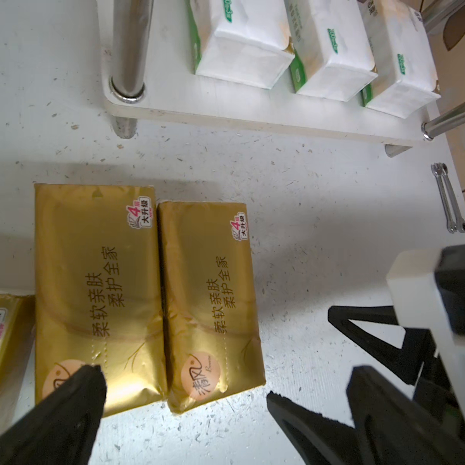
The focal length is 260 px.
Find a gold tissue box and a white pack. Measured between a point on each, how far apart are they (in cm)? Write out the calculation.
Gold tissue box: at (217, 367), depth ≈ 20.0 cm
White pack: at (333, 65), depth ≈ 27.1 cm
Gap across the image ≈ 28.7 cm
Depth gap = 27.1 - 20.0 = 7.1 cm
Total distance = √(gap across the image² + depth gap²) = √(28.7² + 7.1²) = 29.6 cm
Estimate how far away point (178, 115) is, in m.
0.246
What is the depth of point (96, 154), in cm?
26.8
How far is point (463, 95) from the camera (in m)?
0.606
